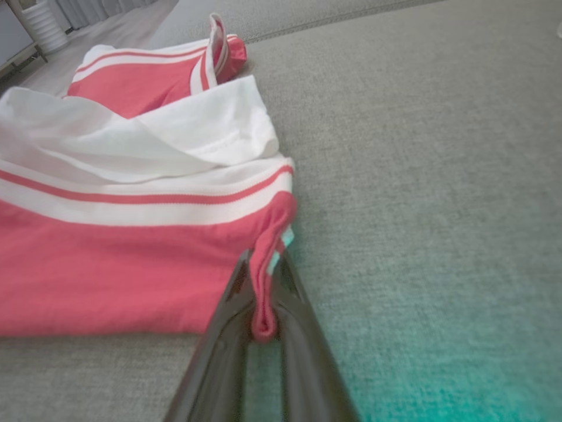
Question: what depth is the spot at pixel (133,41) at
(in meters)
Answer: Maybe 2.006 m.

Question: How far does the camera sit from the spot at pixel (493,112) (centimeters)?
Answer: Around 13.2 cm.

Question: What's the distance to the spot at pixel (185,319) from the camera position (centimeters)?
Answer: Its depth is about 8.6 cm.

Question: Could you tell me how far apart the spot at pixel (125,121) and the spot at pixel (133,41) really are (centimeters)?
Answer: Roughly 239.4 cm.

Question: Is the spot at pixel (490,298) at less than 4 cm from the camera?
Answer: No

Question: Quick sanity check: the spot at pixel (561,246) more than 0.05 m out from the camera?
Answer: Yes

